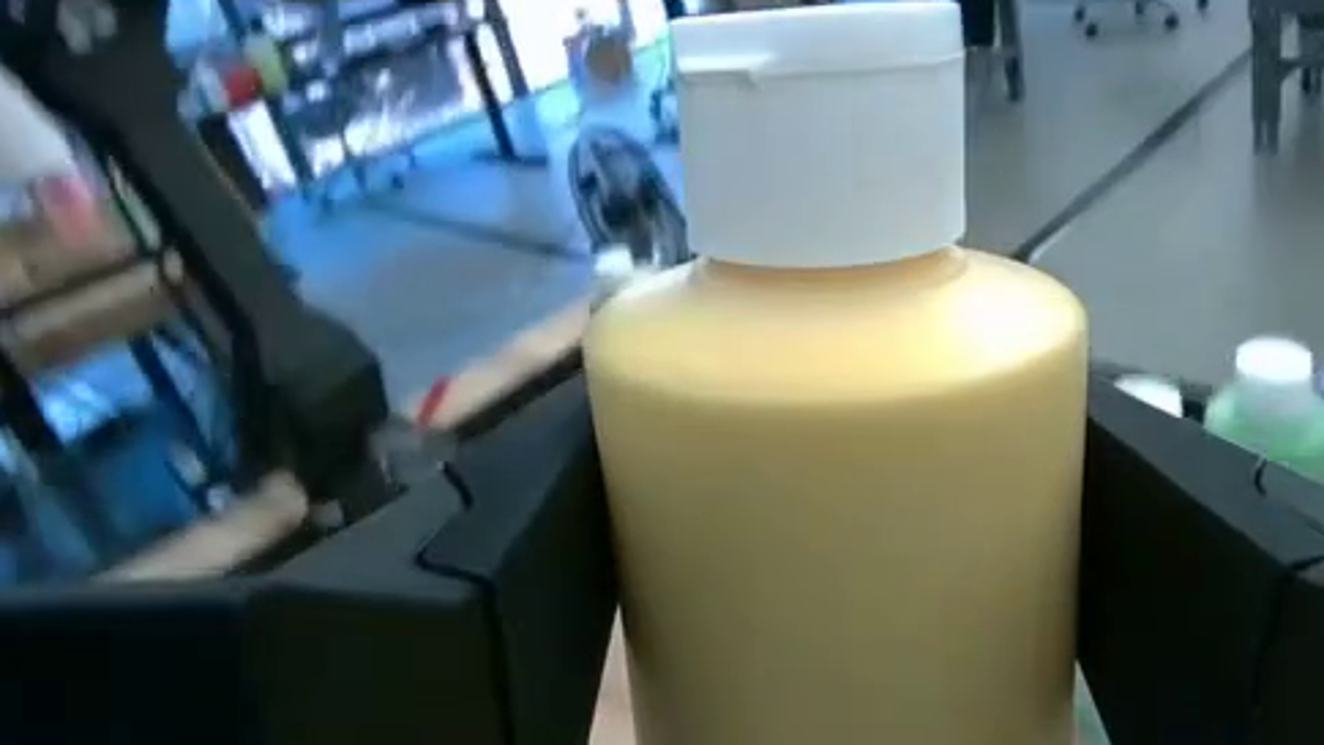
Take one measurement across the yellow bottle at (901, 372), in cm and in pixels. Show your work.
True size: about 4.3 cm
Edges: (585, 372), (1085, 372)
Size in the image = 1085 - 585 = 500 px
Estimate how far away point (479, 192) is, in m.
4.610
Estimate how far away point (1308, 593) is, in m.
0.059
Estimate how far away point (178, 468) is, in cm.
236.5
